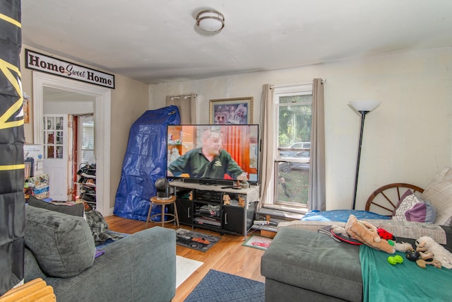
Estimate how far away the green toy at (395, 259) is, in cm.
159.2
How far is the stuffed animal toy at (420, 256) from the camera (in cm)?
163.9
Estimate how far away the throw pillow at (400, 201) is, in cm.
257.2
